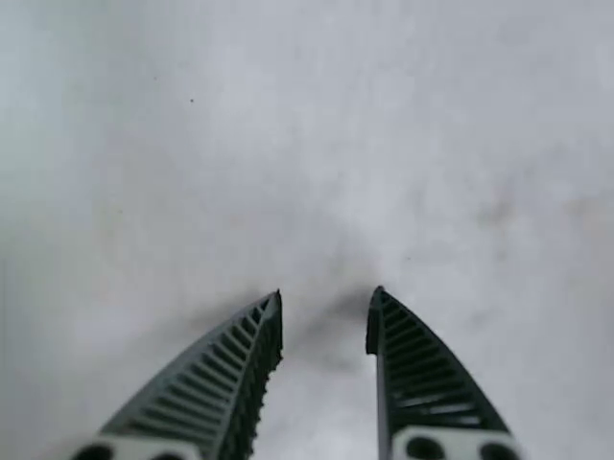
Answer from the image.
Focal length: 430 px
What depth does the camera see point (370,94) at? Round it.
13 cm
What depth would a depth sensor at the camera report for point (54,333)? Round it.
14 cm
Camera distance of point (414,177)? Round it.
13 cm
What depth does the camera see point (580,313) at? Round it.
13 cm
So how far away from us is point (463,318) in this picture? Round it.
13 cm
